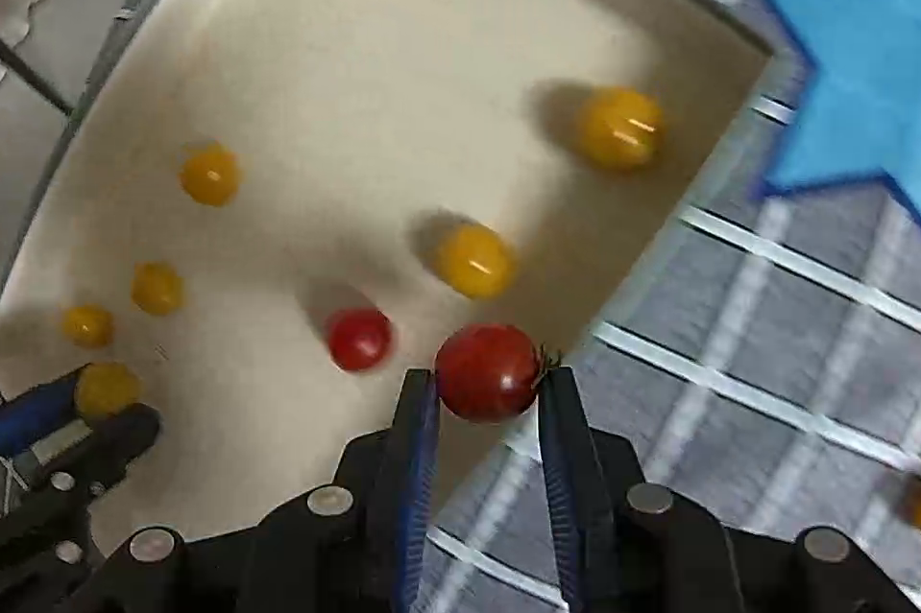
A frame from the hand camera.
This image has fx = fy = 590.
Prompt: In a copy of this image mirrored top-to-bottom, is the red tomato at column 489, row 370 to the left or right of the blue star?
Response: left

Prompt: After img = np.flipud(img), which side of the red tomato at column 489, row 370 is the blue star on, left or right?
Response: right

